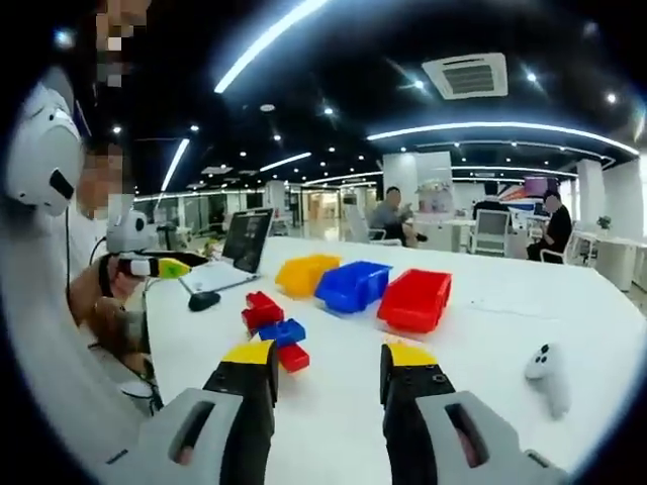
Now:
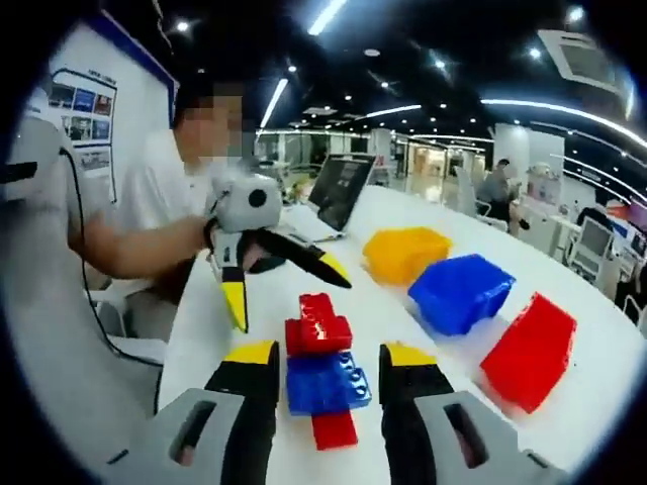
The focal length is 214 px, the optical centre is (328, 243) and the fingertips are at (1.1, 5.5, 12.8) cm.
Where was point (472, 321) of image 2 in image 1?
[365, 298]
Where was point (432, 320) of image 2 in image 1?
[336, 306]
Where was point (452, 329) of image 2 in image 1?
[353, 308]
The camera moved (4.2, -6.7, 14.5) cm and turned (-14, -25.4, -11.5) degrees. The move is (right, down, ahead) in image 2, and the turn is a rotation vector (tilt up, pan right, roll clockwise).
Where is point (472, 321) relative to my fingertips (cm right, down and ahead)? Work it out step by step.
Match in image 1: (365, 298)
Lens distortion: too large to triangulate
Estimated depth ~ 24.9 cm
Right of the camera ~ 21.4 cm
Down from the camera ~ 11.6 cm
From the fingertips = (right, down, depth) - fingertips = (21.4, 11.6, 24.9) - (1.1, 5.5, 12.8) = (20.3, 6.1, 12.1) cm
Between the fingers? no
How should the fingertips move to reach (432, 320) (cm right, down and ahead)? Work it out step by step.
Match in image 1: (336, 306)
Lens distortion: too large to triangulate
Estimated depth ~ 28.7 cm
Right of the camera ~ 16.0 cm
Down from the camera ~ 11.9 cm
From the fingertips = (right, down, depth) - fingertips = (16.0, 11.9, 28.7) - (1.1, 5.5, 12.8) = (14.9, 6.4, 15.9) cm
Between the fingers? no
